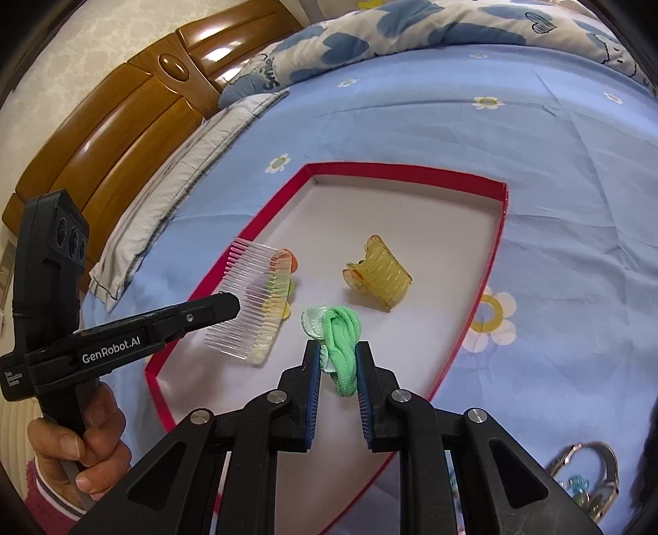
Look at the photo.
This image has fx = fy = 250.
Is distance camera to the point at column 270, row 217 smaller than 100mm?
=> No.
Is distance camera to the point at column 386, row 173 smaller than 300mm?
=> Yes.
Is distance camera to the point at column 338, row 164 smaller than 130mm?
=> No.
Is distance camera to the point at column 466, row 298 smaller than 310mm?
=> Yes.
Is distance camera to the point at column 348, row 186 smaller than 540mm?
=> Yes.
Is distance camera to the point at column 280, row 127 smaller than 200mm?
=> No.
